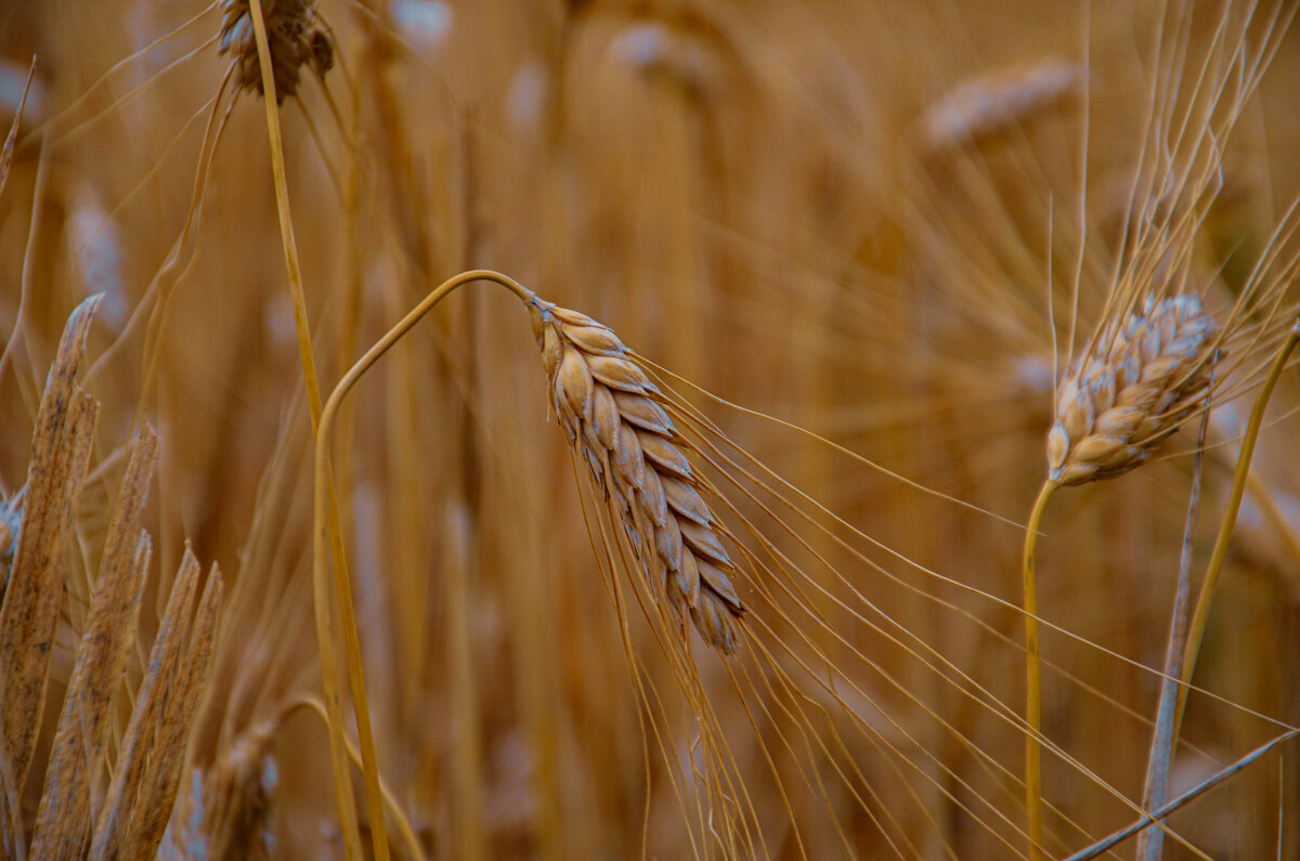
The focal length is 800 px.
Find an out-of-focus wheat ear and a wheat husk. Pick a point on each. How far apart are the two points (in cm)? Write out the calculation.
Out-of-focus wheat ear: at (1131, 390), depth ≈ 15.2 cm
Wheat husk: at (638, 468), depth ≈ 12.5 cm
Difference in the image plane ≈ 9.4 cm
Depth difference = 15.2 - 12.5 = 2.7 cm
Straight-line distance = sqrt(difference in the image plane^2 + depth difference^2) = sqrt(9.4^2 + 2.7^2) = 9.8 cm
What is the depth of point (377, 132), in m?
0.187
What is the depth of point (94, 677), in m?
0.132
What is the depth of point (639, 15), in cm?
21.9
